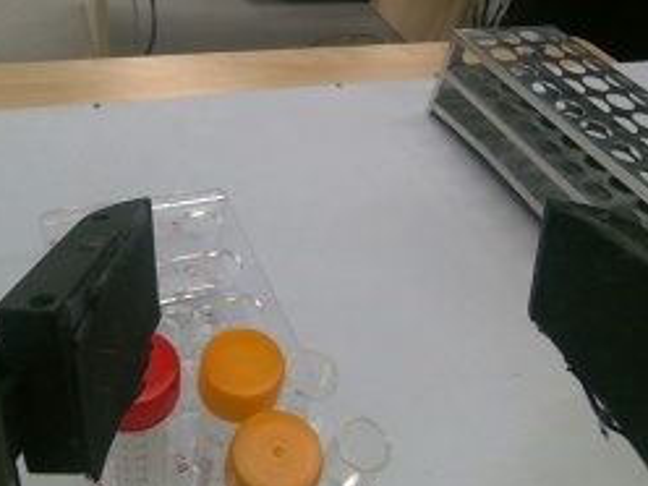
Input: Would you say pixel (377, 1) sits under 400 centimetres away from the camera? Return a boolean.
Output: True
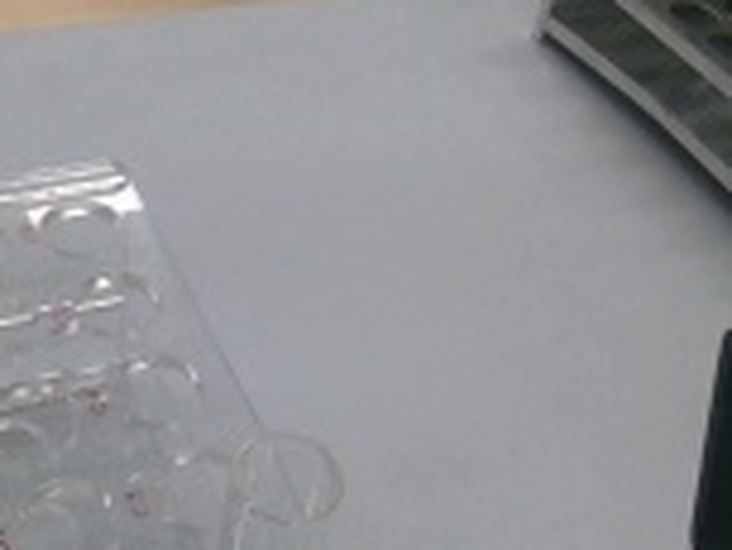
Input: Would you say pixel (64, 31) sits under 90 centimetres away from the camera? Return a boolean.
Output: True
